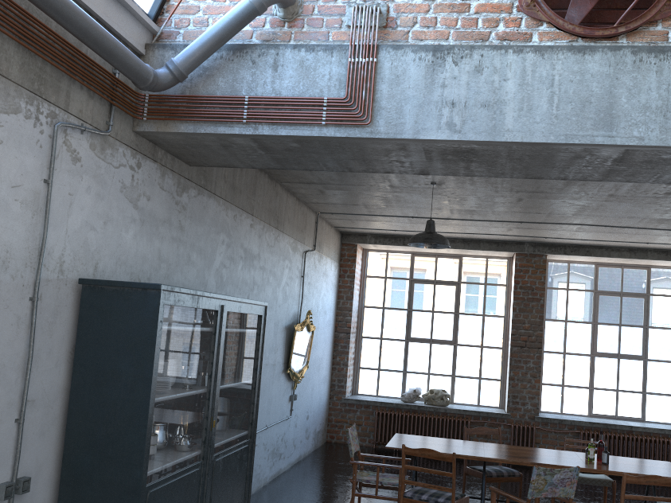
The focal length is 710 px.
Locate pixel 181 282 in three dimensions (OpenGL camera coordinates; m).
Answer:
(-1.36, -0.28, -6.22)

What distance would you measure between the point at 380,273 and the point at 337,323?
1.45m

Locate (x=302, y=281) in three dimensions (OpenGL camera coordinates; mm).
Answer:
(-496, -445, -10510)

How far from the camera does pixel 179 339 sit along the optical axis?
4.86m

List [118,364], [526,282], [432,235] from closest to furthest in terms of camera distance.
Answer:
[118,364], [432,235], [526,282]

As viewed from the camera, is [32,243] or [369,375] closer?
[32,243]

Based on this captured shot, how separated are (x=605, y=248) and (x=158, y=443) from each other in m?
9.83

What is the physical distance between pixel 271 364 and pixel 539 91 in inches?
219

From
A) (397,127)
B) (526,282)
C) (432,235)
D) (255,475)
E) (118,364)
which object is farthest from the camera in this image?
(526,282)

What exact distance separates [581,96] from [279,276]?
17.8 feet

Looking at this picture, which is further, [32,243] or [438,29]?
[438,29]

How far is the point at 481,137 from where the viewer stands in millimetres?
4718

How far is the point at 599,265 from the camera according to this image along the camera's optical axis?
43.2ft

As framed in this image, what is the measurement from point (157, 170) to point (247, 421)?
2407 mm

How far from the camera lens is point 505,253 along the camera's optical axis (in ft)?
42.4

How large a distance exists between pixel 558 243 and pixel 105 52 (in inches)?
385

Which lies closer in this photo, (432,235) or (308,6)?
(308,6)

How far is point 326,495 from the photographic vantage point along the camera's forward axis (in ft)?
29.0

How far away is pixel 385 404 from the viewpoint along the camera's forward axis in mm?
12770

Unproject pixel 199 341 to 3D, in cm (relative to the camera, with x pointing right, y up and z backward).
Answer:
(-100, -67, -521)

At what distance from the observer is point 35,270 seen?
4170 millimetres

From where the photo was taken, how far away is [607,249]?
40.5 ft

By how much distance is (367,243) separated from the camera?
1320 cm
